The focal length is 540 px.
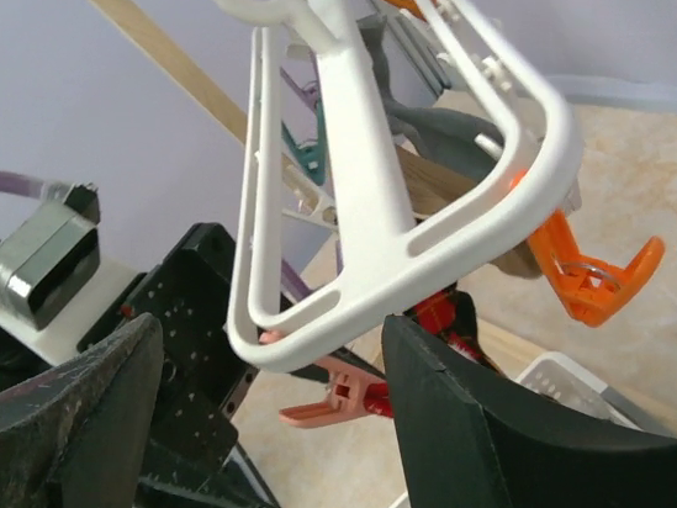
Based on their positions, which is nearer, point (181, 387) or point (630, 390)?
point (181, 387)

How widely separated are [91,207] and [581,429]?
0.652 feet

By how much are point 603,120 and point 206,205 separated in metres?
0.597

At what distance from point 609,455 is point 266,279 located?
19.1 centimetres

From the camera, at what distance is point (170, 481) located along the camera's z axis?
0.213m

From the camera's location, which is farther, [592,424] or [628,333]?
[628,333]

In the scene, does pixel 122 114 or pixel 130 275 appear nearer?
pixel 130 275

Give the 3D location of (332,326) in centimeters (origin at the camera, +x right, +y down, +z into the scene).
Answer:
(-0.3, 2.5, 18.7)

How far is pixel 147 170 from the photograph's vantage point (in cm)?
79.8

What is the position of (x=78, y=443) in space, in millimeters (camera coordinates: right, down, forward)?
(-42, 31, 83)

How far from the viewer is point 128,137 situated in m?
0.767

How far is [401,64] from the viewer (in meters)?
0.993

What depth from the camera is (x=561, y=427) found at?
74 mm

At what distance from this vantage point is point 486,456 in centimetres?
7.8

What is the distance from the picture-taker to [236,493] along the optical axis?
0.709ft

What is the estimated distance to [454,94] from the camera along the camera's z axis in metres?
0.990

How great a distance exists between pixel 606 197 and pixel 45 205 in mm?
657
